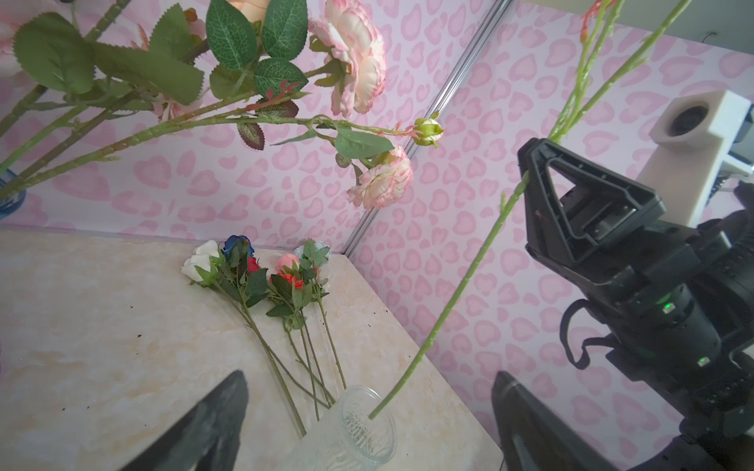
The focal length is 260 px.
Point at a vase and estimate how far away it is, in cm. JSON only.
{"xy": [349, 442], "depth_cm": 22.3}
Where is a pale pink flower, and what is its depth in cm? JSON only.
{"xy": [386, 180], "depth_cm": 24.8}
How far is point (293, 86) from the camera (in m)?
0.210
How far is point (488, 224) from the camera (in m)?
0.778
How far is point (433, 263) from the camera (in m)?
0.864
